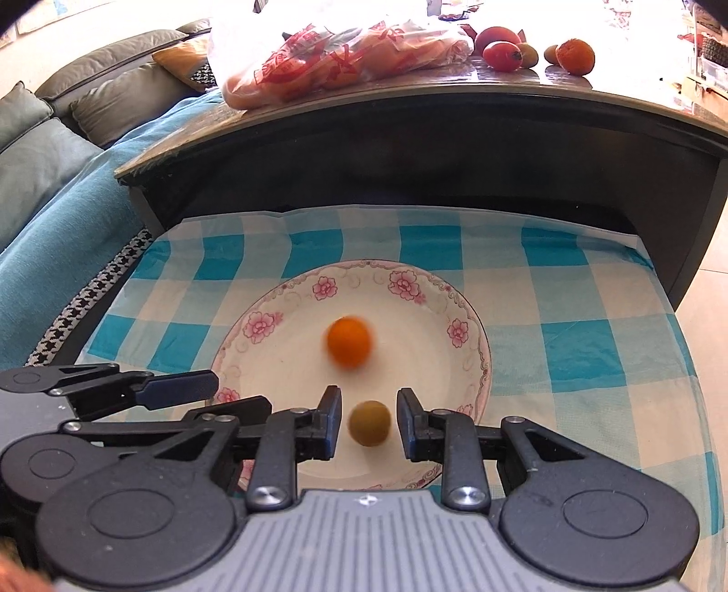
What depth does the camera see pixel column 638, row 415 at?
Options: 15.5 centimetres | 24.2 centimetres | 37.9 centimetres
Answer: 15.5 centimetres
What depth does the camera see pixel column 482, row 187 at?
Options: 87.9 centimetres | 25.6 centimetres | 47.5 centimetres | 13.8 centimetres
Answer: 25.6 centimetres
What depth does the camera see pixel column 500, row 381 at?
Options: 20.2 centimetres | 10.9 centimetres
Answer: 20.2 centimetres
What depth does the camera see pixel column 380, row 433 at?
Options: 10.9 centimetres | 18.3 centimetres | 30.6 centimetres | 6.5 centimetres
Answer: 18.3 centimetres
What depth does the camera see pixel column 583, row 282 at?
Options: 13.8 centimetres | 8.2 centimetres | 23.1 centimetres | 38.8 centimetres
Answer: 23.1 centimetres
